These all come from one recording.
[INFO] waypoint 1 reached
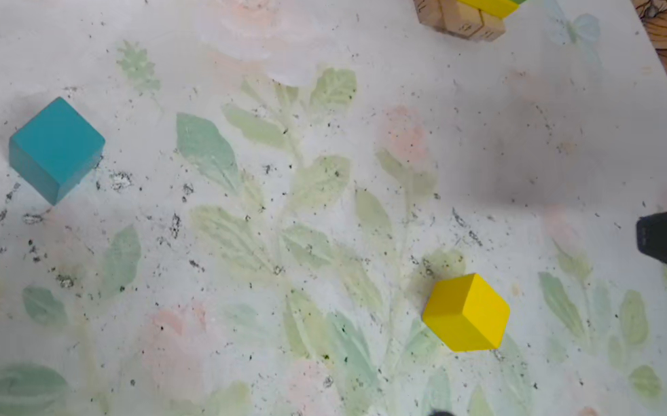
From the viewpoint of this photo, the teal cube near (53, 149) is 17.6 cm away.
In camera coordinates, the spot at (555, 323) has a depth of 39.4 cm.
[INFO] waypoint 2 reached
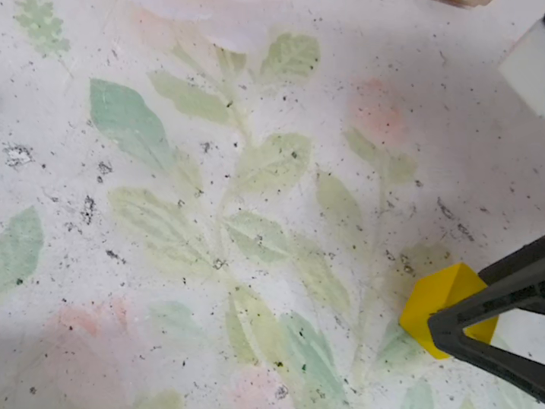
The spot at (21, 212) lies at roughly 19.9 cm from the camera.
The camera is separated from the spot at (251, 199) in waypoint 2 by 26.2 cm.
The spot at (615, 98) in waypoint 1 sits 57.5 cm from the camera.
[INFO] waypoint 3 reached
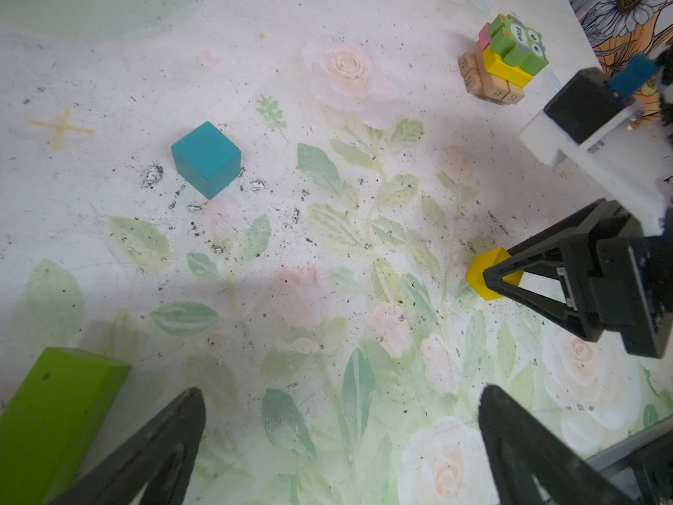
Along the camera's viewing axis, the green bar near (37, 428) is 12.8 cm out.
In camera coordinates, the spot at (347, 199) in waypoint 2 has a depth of 29.5 cm.
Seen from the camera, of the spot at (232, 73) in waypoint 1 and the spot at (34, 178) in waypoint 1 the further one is the spot at (232, 73) in waypoint 1.
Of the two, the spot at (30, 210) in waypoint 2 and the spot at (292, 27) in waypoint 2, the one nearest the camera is the spot at (30, 210) in waypoint 2.
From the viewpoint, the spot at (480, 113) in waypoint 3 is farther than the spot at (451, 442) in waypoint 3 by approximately 13.4 cm.
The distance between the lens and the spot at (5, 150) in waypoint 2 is 20.6 cm.
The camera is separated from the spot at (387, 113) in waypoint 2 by 34.0 cm.
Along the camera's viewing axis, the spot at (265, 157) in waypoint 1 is 28.1 cm out.
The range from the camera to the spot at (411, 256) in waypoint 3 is 25.1 cm.
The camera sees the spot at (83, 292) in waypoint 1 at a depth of 19.4 cm.
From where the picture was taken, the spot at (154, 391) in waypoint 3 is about 16.6 cm away.
